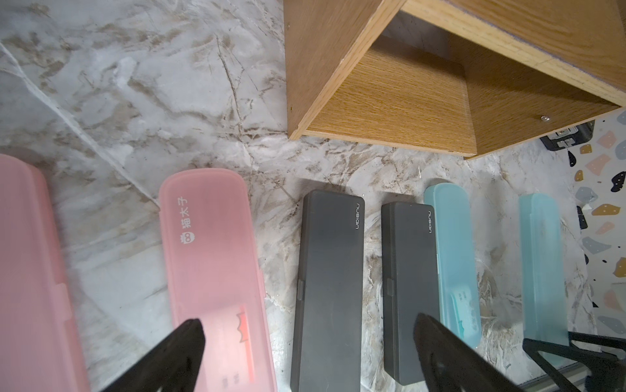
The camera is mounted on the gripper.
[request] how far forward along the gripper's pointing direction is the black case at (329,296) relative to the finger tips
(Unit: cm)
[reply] 10 cm.
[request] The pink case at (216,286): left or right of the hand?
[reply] Left.
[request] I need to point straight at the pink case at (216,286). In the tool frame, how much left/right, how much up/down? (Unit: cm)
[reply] Left 8 cm, down 6 cm.
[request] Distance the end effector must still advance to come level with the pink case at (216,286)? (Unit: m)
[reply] 0.08 m.
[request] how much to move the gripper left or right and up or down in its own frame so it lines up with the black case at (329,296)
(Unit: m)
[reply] Right 0.02 m, down 0.09 m.
